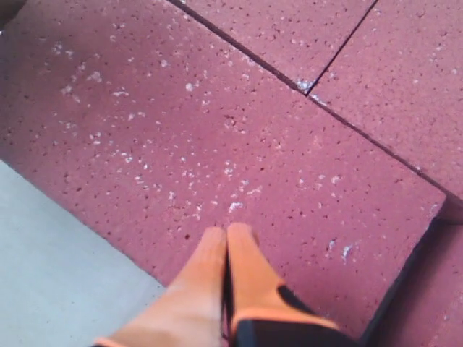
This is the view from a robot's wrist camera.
The left/right gap between the gripper fingers and the flecked brick at (x=142, y=122) measures 1.7 inches to the left.
To point straight at the flecked brick at (x=142, y=122), the robot's hand shifts in its camera picture up.
The flecked brick at (x=142, y=122) lies ahead of the gripper tips, along the gripper axis, by 2.9 inches.
